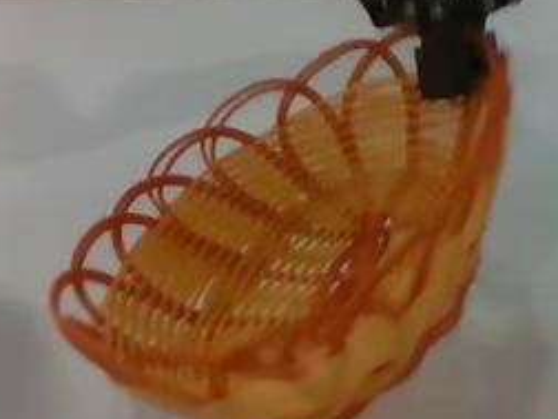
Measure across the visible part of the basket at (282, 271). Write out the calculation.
Real size ≈ 15.5 cm
Edges: (154, 402), (492, 44)
Apparent size = √((492 - 154)² + (402 - 44)²) = 492 px
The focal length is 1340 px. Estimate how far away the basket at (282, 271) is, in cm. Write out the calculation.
Depth = focal length × real size / apparent size = 1340 × 15.5 / 492 = 42.2 cm
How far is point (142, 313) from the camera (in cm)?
40.9
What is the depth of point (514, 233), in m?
0.538
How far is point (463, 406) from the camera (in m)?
0.431
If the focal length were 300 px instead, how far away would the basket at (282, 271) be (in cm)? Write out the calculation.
Depth = focal length × real size / apparent size = 300 × 15.5 / 492 = 9.5 cm
